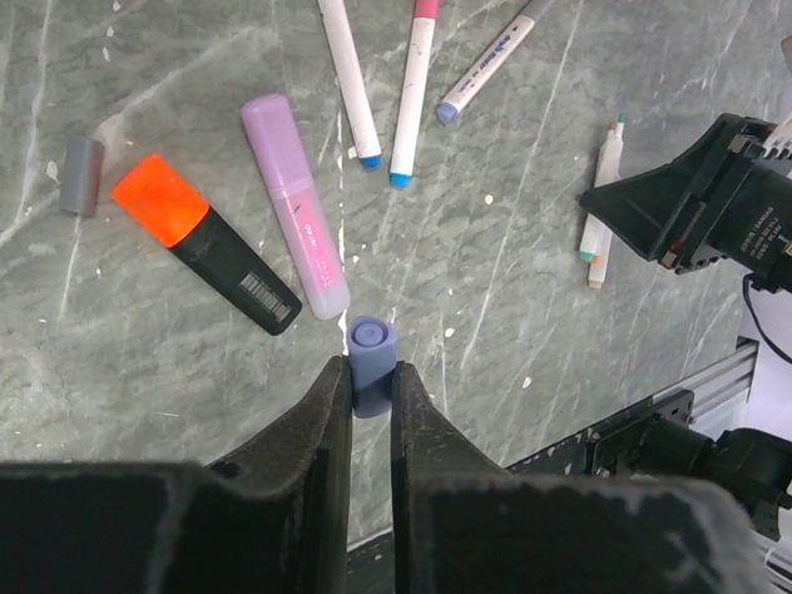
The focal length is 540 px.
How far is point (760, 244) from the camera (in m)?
0.32
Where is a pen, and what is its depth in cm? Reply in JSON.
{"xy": [421, 40], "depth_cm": 30.0}
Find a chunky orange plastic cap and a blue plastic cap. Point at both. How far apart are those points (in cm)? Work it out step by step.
Chunky orange plastic cap: pixel (159, 199), depth ≈ 23.0 cm
Blue plastic cap: pixel (446, 112), depth ≈ 32.1 cm
Difference in the image plane ≈ 14.8 cm
Depth difference = 32.1 − 23.0 = 9.1 cm
Straight-line distance = √(difference in the image plane² + depth difference²) = √(14.8² + 9.1²) = 17.4 cm
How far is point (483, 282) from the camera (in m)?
0.39
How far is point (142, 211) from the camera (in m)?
0.23
